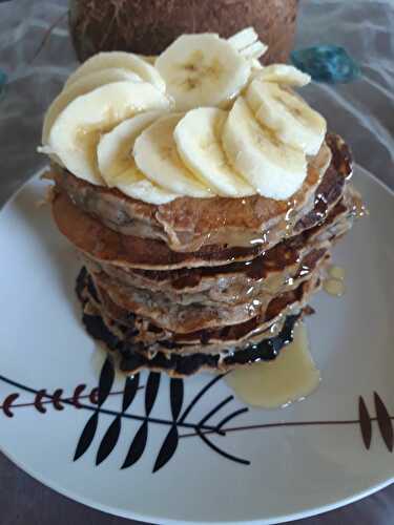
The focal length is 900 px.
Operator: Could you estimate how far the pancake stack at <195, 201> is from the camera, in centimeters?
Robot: 28.4
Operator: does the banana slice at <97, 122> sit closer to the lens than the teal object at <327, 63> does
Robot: yes
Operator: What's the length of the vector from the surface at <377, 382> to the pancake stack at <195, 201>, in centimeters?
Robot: 9.3
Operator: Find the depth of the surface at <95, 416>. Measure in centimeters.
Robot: 30.7
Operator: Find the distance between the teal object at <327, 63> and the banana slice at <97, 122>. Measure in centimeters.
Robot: 26.1
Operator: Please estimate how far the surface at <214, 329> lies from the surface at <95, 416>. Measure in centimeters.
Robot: 5.1
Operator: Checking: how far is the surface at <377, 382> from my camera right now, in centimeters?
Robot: 31.4
